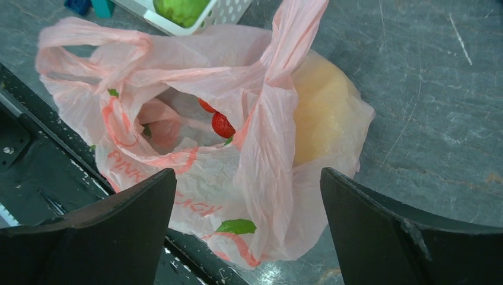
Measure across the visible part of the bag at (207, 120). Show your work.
Physical size ≈ 19.9 cm
Opposite edges: (200, 34), (218, 255)
Size in the image = sqrt((218 - 200)^2 + (255 - 34)^2) = 222 px
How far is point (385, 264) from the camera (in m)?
0.08
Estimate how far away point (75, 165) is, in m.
0.36
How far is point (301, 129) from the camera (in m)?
0.22
